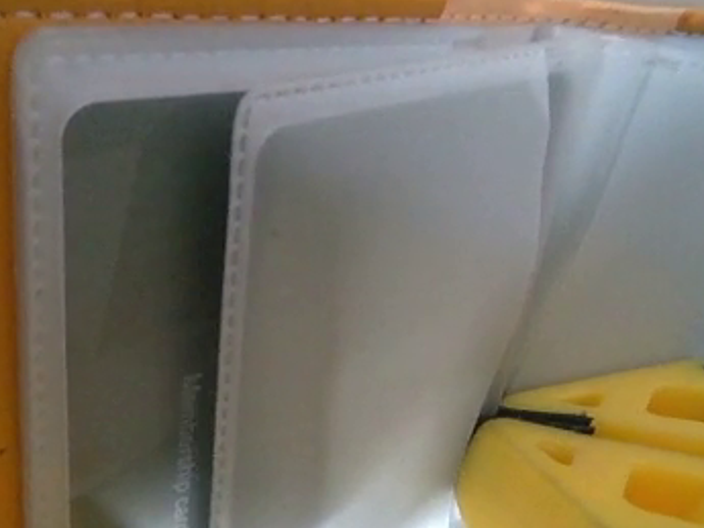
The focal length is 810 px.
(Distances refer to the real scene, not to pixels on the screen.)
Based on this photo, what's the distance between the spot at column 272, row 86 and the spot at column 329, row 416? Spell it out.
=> forty-one millimetres
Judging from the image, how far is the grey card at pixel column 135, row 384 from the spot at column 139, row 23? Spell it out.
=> thirty-five millimetres
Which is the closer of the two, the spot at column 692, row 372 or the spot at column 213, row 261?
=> the spot at column 213, row 261
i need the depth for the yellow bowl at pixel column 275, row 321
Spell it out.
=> yellow bowl not found
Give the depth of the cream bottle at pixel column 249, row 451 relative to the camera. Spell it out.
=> can't see any cream bottle
